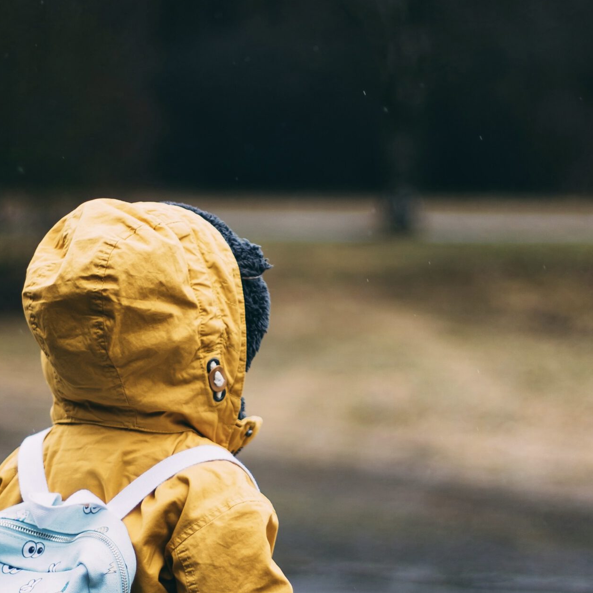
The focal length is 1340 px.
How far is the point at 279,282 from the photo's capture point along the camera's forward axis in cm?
1799

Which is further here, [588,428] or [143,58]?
[143,58]

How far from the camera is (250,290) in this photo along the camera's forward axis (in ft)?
8.01

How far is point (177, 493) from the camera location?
218 cm

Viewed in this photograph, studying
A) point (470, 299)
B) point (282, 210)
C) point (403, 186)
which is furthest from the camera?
point (282, 210)

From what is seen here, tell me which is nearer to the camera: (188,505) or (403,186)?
(188,505)

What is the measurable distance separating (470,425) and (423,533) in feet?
11.4

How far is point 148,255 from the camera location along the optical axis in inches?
86.9

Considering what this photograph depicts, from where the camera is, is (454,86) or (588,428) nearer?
(588,428)

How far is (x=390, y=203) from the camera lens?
2127 cm

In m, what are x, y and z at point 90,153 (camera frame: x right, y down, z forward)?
(-2.57, -1.77, 16.72)

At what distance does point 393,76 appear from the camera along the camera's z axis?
2092 cm

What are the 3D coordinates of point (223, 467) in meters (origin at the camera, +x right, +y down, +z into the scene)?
(-0.12, 0.29, 2.24)

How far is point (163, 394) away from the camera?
2262 millimetres

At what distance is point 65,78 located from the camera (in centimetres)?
1630

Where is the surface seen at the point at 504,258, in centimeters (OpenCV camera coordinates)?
(294, -53, 1930)

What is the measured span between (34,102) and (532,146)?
14.0 m

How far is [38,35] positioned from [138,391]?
14643mm

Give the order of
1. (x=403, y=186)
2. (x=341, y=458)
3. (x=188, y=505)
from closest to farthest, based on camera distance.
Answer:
(x=188, y=505)
(x=341, y=458)
(x=403, y=186)

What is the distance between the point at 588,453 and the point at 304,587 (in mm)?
4937

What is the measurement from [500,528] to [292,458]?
248 cm

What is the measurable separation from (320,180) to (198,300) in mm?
26506

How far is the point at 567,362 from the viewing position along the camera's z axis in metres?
15.1
